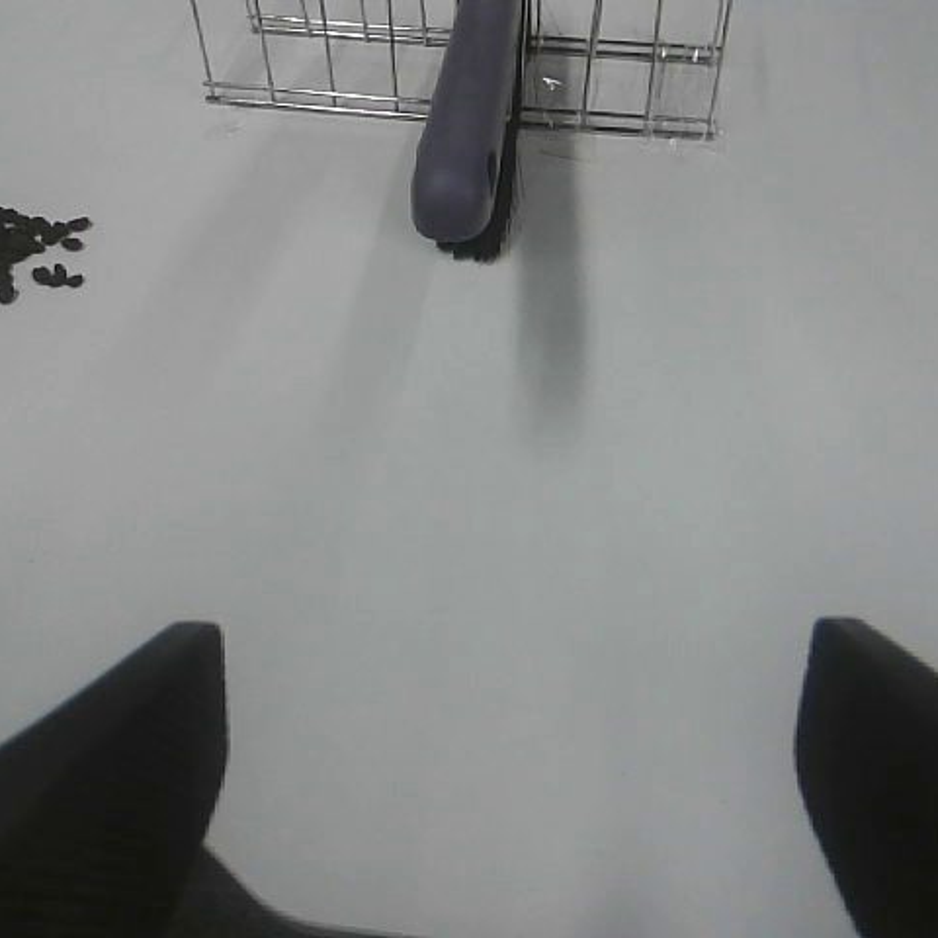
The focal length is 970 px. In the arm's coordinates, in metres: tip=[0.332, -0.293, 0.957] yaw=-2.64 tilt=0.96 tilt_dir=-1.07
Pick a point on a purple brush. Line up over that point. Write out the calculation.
Purple brush: at (468, 118)
Going straight down, the gripper lands: below the picture
Error right in the picture ≈ -0.010 m
Error up in the picture ≈ 0.245 m
Picture right, in the arm's axes = (cos(yaw), sin(yaw)) = (cos(-2.64), sin(-2.64)) = (-0.877, -0.481)
Picture up, in the arm's axes = (-sin(yaw), cos(yaw)) = (0.481, -0.877)
Move = error right × picture right + error up × picture up = -0.010 × (-0.877, -0.481) + 0.245 × (0.481, -0.877) = (0.127, -0.210) m
New position = tip + move = (0.332, -0.293) + (0.127, -0.210) = (0.459, -0.503) m
Distance to move = √(0.127² + (-0.210)²) = 0.245 m
Lined up to begin with (within 0.02 m)? 0.245 ≥ 0.02, so no
